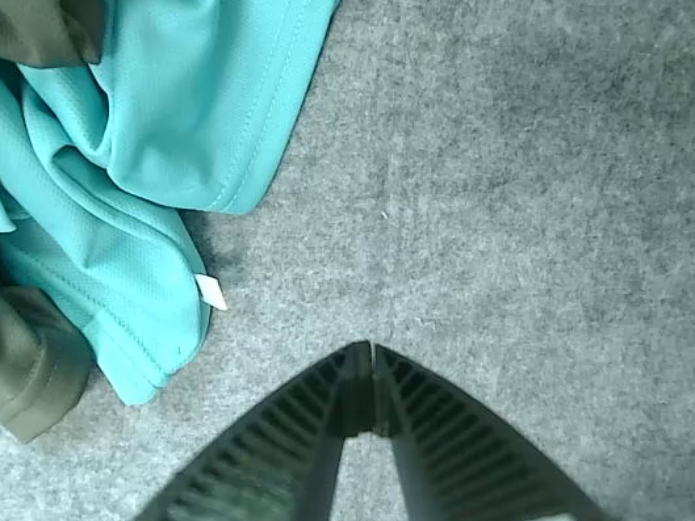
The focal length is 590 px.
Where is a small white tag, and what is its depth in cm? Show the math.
Position in the image: (213, 291)
Opposite edges: (205, 276), (217, 308)
Span in pixels = √((217 − 205)² + (308 − 276)²) = 34 px
Real span ≈ 1.4 cm
Depth = focal length × real span ÷ span in pixels = 590 × 1.4 ÷ 34 = 24.3 cm
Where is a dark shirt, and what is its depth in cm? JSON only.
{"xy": [28, 1], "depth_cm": 15.6}
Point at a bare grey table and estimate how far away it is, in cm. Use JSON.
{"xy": [593, 205], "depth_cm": 22.0}
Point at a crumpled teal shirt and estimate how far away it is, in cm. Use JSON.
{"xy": [187, 88], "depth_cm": 19.6}
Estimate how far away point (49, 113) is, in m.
0.18
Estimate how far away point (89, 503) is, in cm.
26.3
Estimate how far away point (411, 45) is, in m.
0.21
